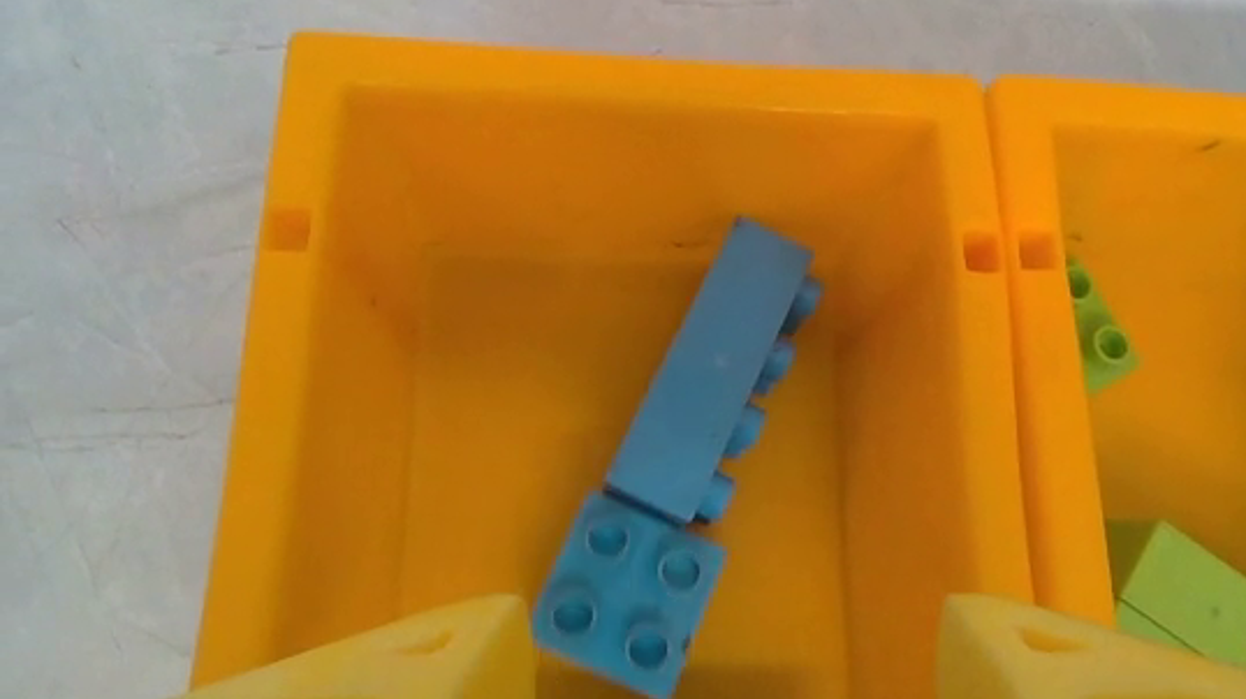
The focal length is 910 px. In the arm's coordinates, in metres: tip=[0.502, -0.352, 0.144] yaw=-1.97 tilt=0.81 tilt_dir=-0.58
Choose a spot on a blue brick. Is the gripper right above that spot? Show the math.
Blue brick: at (626, 596)
Spot straight below the gripper: (648, 635)
Gap right in the image ≈ -0.005 m
Gap up in the image ≈ 0.008 m
Image right, in the arm's axes = (cos(yaw), sin(yaw)) = (cos(-1.97), sin(-1.97)) = (-0.389, -0.921)
Image up, in the arm's axes = (-sin(yaw), cos(yaw)) = (0.921, -0.389)
Move = gap right × image right + gap up × image up = -0.005 × (-0.389, -0.921) + 0.008 × (0.921, -0.389) = (0.009, 0.001) m
Goal = tip + move = (0.502, -0.352) + (0.009, 0.001) = (0.511, -0.351) m
Distance to move = √(0.009² + 0.001²) = 0.009 m
Lined up (within 0.02 m)? 0.009 < 0.02, so yes
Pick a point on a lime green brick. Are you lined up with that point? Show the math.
Lime green brick: at (1182, 591)
Spot straight below the gripper: (648, 635)
Gap right in the image ≈ 0.107 m
Gap up in the image ≈ 0.007 m
Image right, in the arm's axes = (cos(yaw), sin(yaw)) = (cos(-1.97), sin(-1.97)) = (-0.389, -0.921)
Image up, in the arm's axes = (-sin(yaw), cos(yaw)) = (0.921, -0.389)
Move = gap right × image right + gap up × image up = 0.107 × (-0.389, -0.921) + 0.007 × (0.921, -0.389) = (-0.035, -0.101) m
Goal = tip + move = (0.502, -0.352) + (-0.035, -0.101) = (0.467, -0.453) m
Distance to move = √((-0.035)² + (-0.101)²) = 0.107 m
Lined up (within 0.02 m)? 0.107 ≥ 0.02, so no
